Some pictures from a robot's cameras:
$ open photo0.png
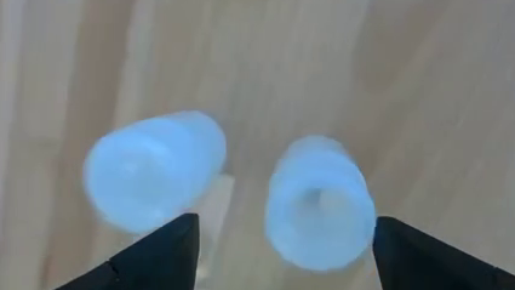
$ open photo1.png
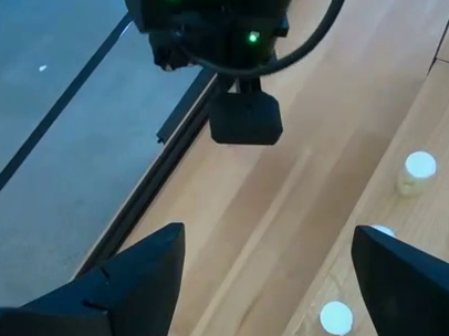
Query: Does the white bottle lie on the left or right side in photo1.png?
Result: right
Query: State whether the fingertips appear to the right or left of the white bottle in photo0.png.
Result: right
